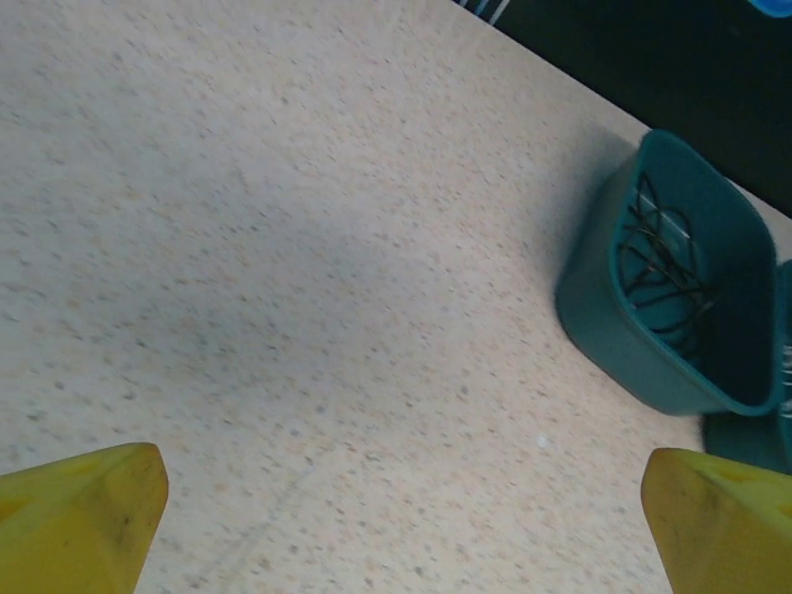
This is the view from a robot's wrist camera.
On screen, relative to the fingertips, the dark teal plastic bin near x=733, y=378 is higher.
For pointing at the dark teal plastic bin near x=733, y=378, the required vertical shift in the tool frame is down.
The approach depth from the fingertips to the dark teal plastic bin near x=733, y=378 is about 0.235 m.
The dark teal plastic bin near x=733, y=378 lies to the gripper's right.
